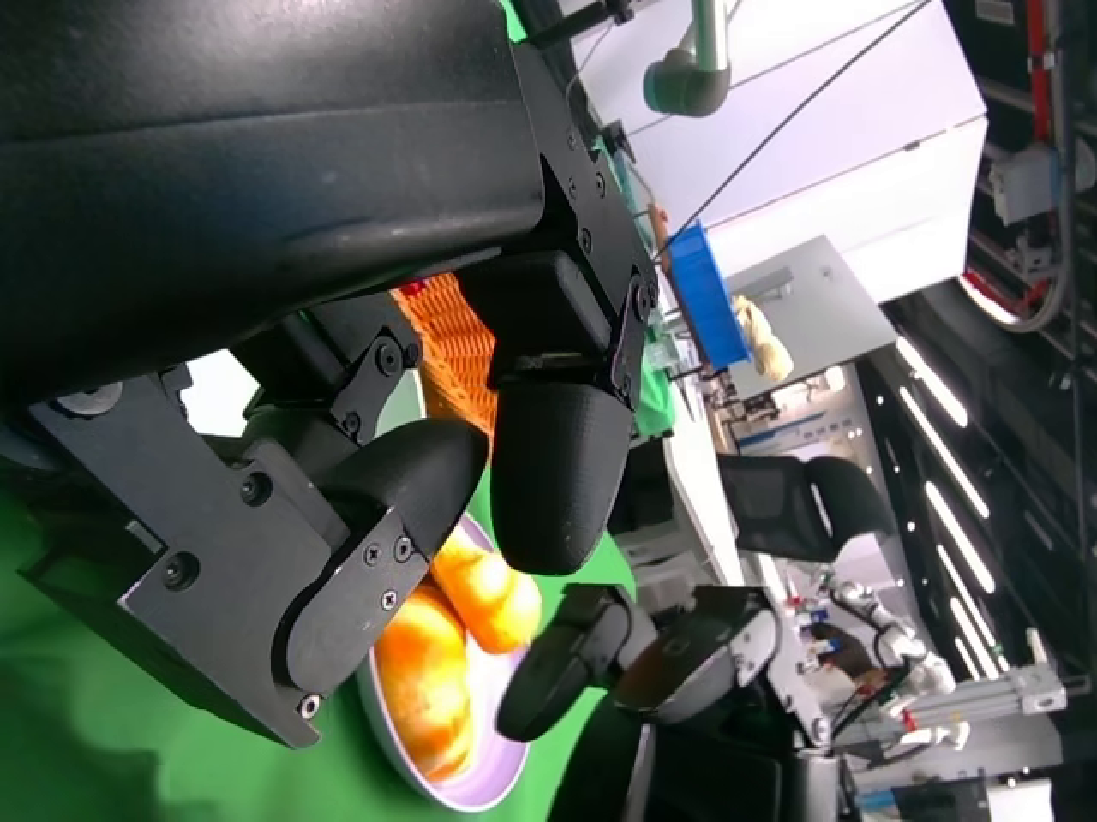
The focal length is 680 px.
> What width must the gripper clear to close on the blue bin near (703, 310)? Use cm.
8.4
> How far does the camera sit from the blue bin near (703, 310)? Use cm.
117.8
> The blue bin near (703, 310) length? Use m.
0.257
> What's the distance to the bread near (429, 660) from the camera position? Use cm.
37.3
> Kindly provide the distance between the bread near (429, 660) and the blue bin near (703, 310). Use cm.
92.4
